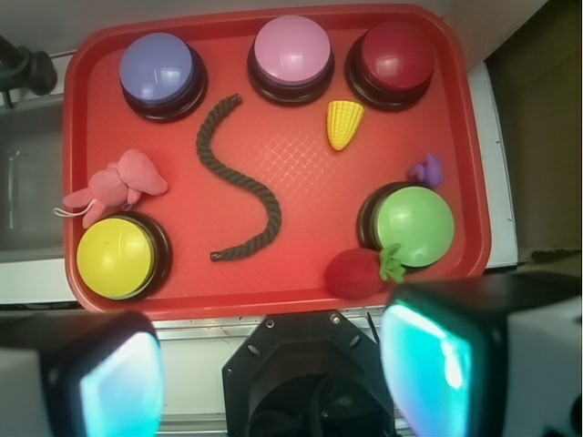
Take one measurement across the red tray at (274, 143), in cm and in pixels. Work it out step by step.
Actual size ≈ 40.4 cm
Opposite edges: (64, 176), (477, 147)
Size in pixels = sqrt((477 - 64)^2 + (176 - 147)^2) = 414 px
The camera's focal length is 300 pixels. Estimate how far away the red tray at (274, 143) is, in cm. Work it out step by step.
Distance = focal length * actual size / size in pixels = 300 * 40.4 / 414 = 29.3 cm
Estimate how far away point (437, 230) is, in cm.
25.5
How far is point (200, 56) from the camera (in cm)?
30.2
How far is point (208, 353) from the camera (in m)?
0.28
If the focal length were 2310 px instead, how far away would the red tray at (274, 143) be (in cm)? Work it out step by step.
Distance = focal length * actual size / size in pixels = 2310 * 40.4 / 414 = 225.4 cm
